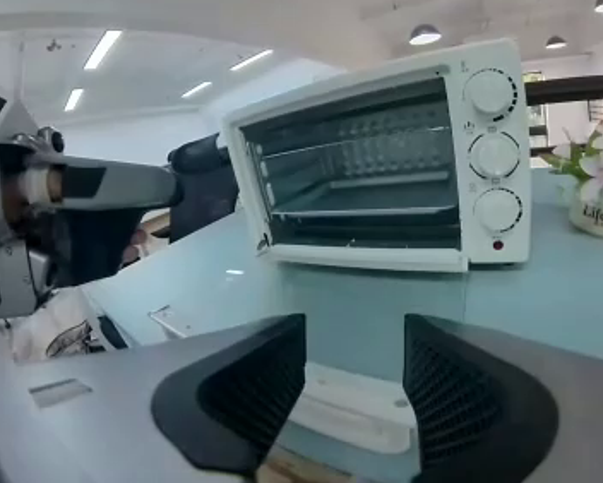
[request] Say whether the oven at (382, 160) sits closer to the lens than point (208, 16) does. Reply YES or NO.
[reply] YES.
[request] Compare the depth of point (268, 278) and point (523, 79); which is closer to the camera?
[reply] point (523, 79)
[request] Depth difference? point (461, 225) vs. point (444, 350). Report lengths in inches. No need to be exact.
[reply] 7
[request] How far is point (531, 281) from where the picture was taken? Report lengths in inches. No need to be exact.
[reply] 9
